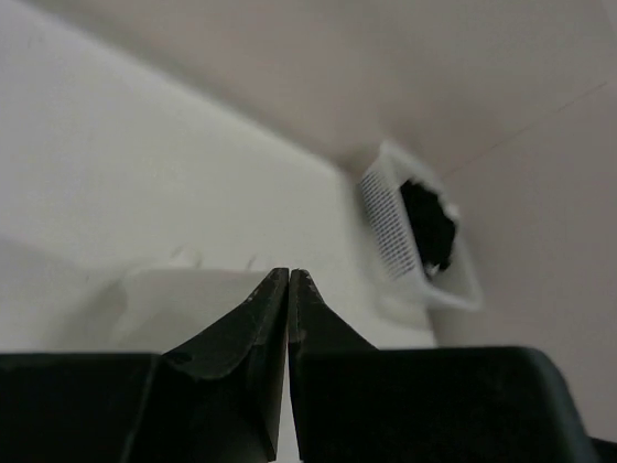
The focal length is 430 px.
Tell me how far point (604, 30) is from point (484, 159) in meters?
0.328

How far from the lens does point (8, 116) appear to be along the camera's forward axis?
17.91 inches

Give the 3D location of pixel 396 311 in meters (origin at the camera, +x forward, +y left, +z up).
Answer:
(0.849, -0.172, -0.157)

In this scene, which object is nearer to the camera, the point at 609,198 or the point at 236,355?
the point at 236,355

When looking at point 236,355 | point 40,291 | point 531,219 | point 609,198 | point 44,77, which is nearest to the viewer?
point 236,355

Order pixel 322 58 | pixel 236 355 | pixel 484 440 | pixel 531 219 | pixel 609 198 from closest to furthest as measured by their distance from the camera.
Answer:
pixel 484 440
pixel 236 355
pixel 322 58
pixel 609 198
pixel 531 219

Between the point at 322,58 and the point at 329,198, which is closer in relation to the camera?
the point at 322,58

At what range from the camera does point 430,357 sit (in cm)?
3.4

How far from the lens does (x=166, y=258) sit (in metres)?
0.518

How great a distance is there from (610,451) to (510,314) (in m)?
0.553

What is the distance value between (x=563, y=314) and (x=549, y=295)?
4.2cm

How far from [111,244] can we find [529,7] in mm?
703

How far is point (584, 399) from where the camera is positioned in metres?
0.741

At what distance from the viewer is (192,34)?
639 millimetres

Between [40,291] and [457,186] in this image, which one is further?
[457,186]

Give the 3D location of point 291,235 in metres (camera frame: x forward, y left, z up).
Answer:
(0.717, 0.029, -0.006)

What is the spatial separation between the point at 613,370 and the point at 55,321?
0.832 m

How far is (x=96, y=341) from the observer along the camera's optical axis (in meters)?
0.416

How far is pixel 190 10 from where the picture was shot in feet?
1.988

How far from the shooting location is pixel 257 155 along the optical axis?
751 mm

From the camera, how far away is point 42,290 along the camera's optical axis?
401 mm

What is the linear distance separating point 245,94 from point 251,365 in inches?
28.92

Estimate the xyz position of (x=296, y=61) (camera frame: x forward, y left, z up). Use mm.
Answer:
(706, 19, 281)
